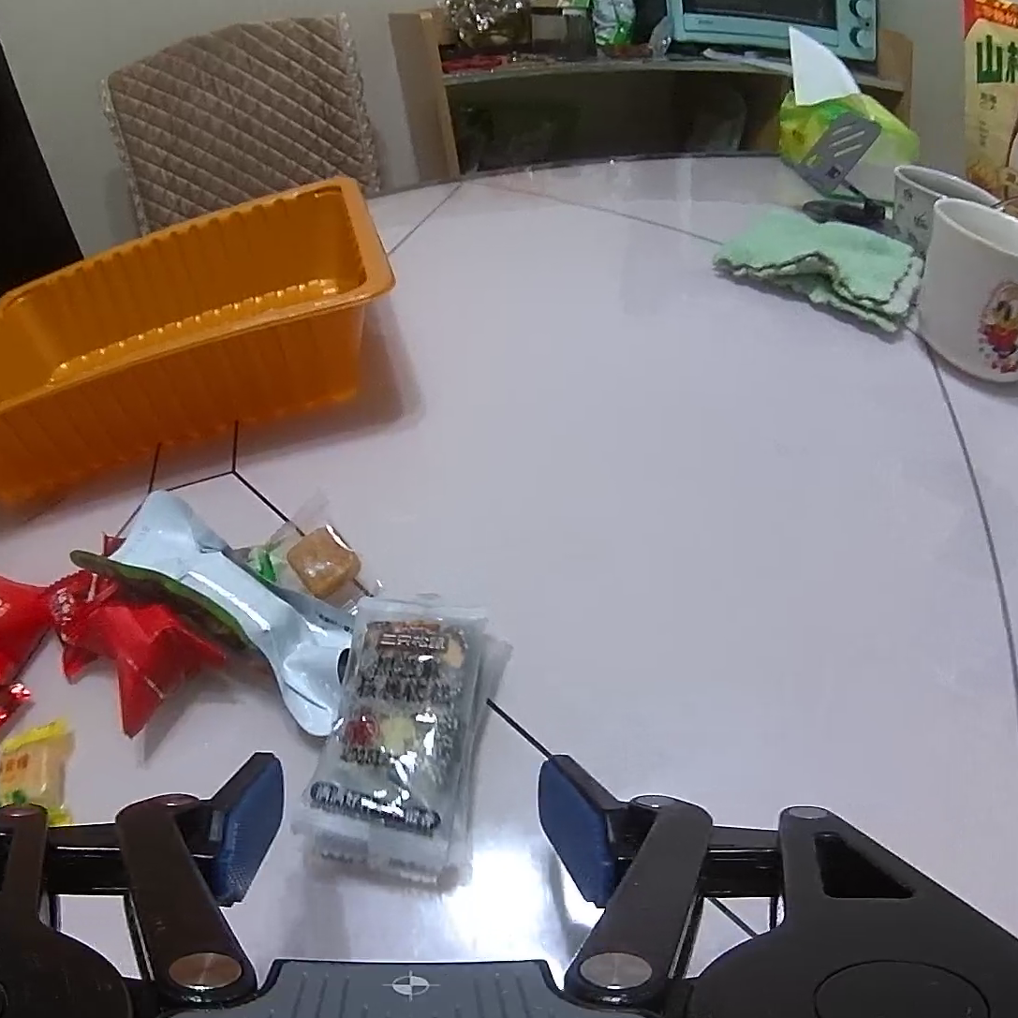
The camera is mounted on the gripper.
Operator: If I stand where the camera is, which way do I move my hand to go from the silver-green pouch to the yellow candy seen at (37, 769), left or right?
Robot: left
Operator: Excluding the object nearer the right edge of the view, which one remains, the yellow candy seen at (37, 769) or the silver-green pouch?
Robot: the yellow candy
